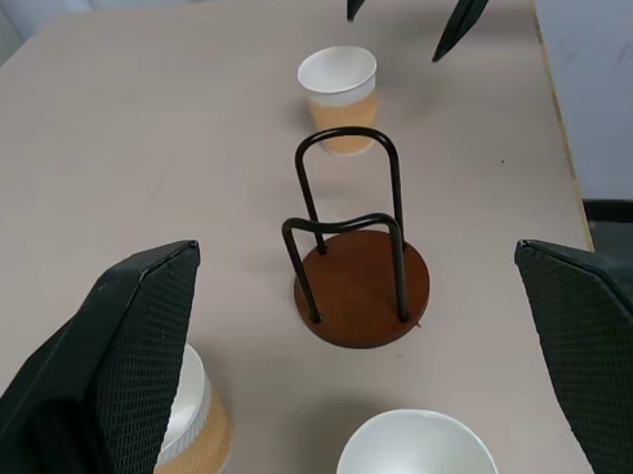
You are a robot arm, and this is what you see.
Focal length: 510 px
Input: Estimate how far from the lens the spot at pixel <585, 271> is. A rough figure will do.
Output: 8 centimetres
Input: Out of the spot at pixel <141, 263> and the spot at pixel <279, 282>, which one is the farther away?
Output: the spot at pixel <279, 282>
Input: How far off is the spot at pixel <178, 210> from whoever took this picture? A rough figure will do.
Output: 48 centimetres
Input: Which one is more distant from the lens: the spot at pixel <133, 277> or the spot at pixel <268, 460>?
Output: the spot at pixel <268, 460>
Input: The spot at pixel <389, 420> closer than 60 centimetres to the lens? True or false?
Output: true
